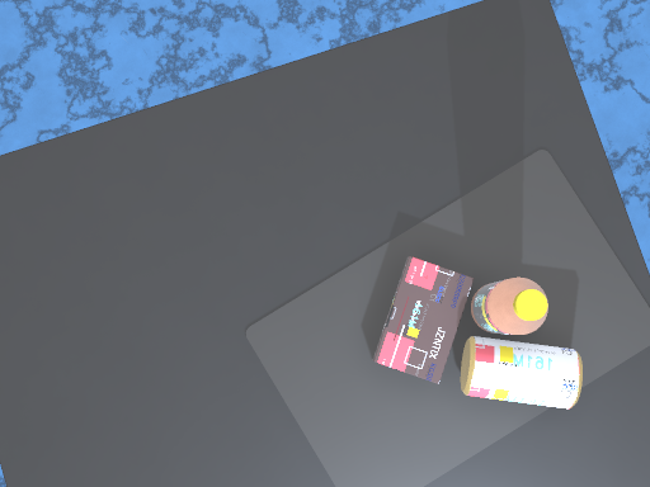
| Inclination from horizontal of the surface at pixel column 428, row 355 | 0° |
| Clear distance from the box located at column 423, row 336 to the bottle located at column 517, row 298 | 9 mm |
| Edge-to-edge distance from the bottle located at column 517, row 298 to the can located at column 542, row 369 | 6 mm |
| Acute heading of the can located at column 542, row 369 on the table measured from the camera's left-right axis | 7° |
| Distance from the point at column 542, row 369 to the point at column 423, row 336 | 134 mm |
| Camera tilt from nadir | 5° |
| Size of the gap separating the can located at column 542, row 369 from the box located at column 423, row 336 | 14 mm |
